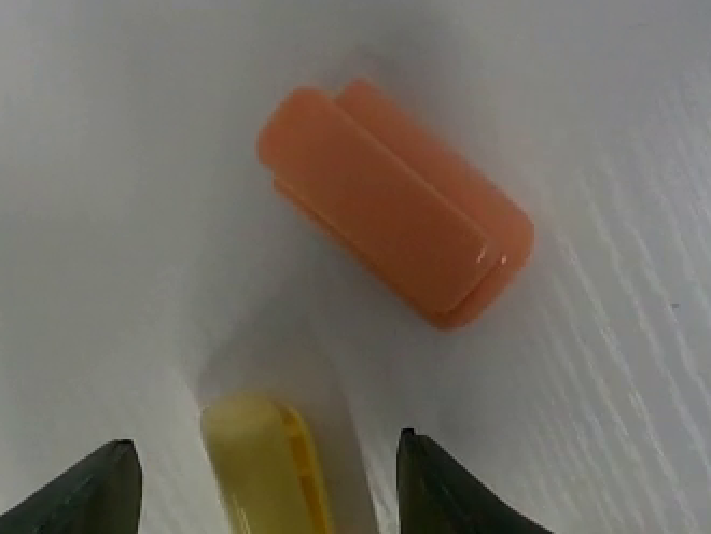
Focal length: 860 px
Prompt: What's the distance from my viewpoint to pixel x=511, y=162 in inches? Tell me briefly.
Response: In camera coordinates, pixel x=511, y=162 has a depth of 5.6 inches.

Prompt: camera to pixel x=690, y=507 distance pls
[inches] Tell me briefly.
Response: Measured from the camera, pixel x=690, y=507 is 5.8 inches away.

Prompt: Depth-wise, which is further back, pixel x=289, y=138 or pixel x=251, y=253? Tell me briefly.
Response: Of pixel x=289, y=138 and pixel x=251, y=253, the more remote from the camera is pixel x=251, y=253.

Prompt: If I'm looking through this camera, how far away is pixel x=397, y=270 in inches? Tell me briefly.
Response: The camera sees pixel x=397, y=270 at a depth of 5.2 inches.

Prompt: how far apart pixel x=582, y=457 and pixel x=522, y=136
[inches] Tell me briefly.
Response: The distance from pixel x=582, y=457 to pixel x=522, y=136 is 2.2 inches.

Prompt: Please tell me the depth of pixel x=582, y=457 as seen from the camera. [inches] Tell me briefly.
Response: Pixel x=582, y=457 appears at a camera distance of 5.9 inches.

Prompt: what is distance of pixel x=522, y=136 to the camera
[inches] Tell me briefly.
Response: Relative to the camera, pixel x=522, y=136 sits at a depth of 5.6 inches.

